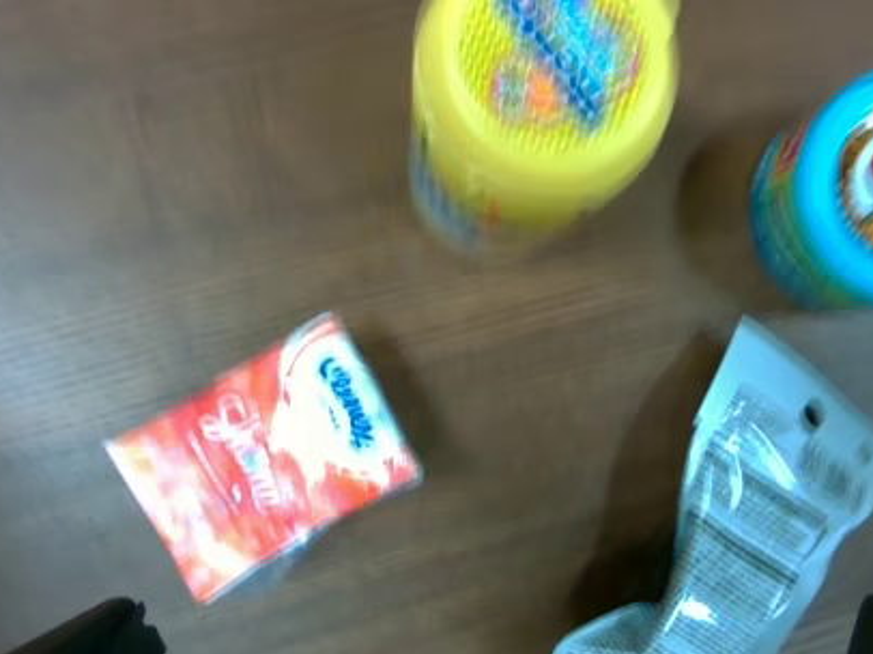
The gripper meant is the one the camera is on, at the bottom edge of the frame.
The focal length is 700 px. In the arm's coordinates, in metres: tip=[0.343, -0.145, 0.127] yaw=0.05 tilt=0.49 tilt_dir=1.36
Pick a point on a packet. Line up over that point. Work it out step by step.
Packet: pixel (278, 452)
Going straight down, the gripper lands at: (443, 500)
Offset right in the picture ≈ -0.047 m
Offset up in the picture ≈ 0.017 m
Picture right, in the arm's axes = (cos(yaw), sin(yaw)) = (cos(0.05), sin(0.05)) = (0.999, 0.050)
Picture up, in the arm's axes = (-sin(yaw), cos(yaw)) = (-0.050, 0.999)
Move = offset right · picture right + offset up · picture up = -0.047 · (0.999, 0.050) + 0.017 · (-0.050, 0.999) = (-0.048, 0.015) m
New position = tip + move = (0.343, -0.145) + (-0.048, 0.015) = (0.295, -0.130) m
Distance to move = √((-0.048)² + 0.015²) = 0.050 m
Already lined up (within 0.02 m)? 0.050 ≥ 0.02, so no
